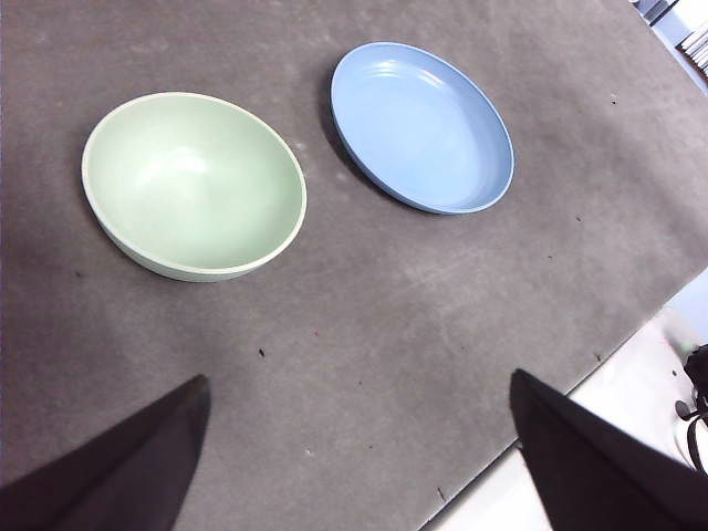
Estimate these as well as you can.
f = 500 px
Q1. distance camera point 370,329
Tell me briefly.
A1. Somewhere near 0.387 metres.

Q2. Can you tell how far point 111,169 is from the camera? Tell me briefly.
A2. Approximately 0.317 metres.

Q3. how far is it point 370,329 to point 175,393
Tell me briefly.
A3. 0.282 metres or so.

Q4. Could you tell me how far apart point 180,191 and point 111,169 really are? Answer in a sentence.
A4. I'd say 0.050 metres.

Q5. Which is nearest the camera out of point 175,393 and point 440,179? Answer in a sentence.
A5. The closer one is point 175,393.

